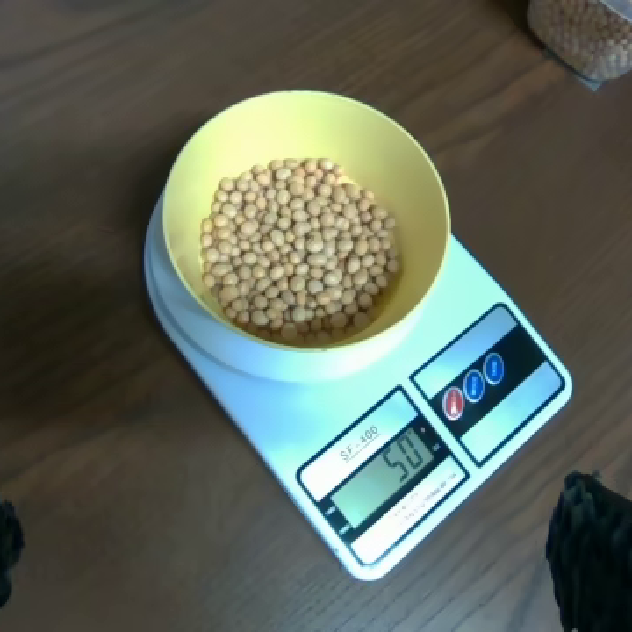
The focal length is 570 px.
Q1. Where does the white scale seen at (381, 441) sit, left or right, with respect to the gripper?
[a] right
[b] left
A1. [a] right

Q2. to get to the pale yellow bowl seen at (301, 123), which way does the gripper go and how far on each axis
[a] right by 0.01 m; up by 0.04 m; forward by 0.21 m
[b] right by 0.01 m; down by 0.04 m; forward by 0.21 m
A2. [a] right by 0.01 m; up by 0.04 m; forward by 0.21 m

Q3. Along the direction of approach, how far does the white scale lie ahead of the tips?
[a] 0.68 m
[b] 0.07 m
[c] 0.31 m
[d] 0.15 m
A3. [d] 0.15 m

